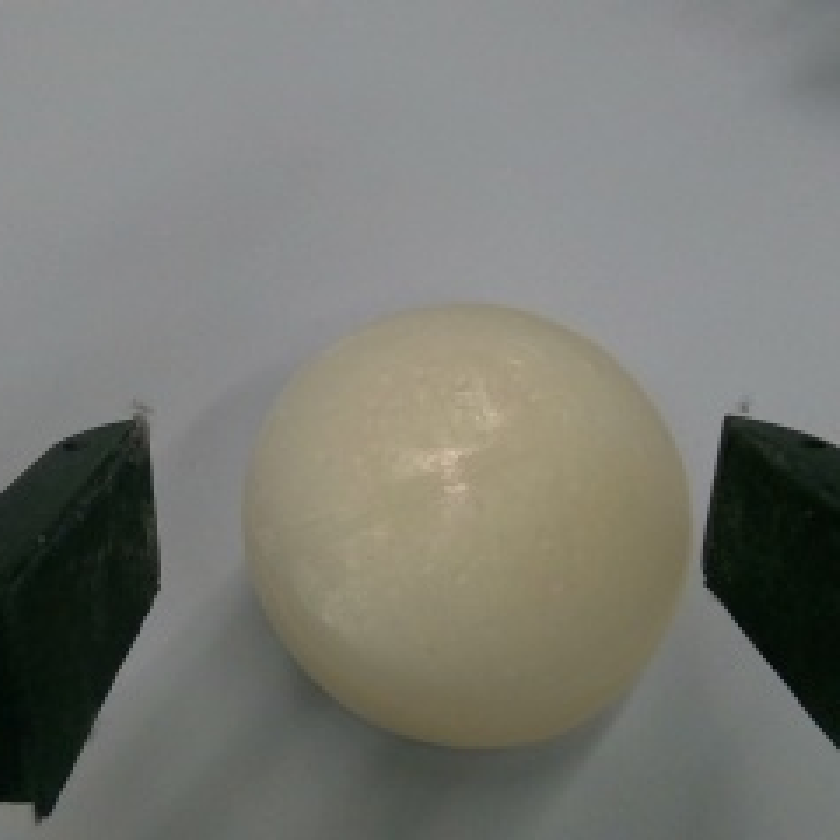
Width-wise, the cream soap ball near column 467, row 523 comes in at 6.2 cm.
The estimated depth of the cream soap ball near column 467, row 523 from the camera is 10.4 cm.
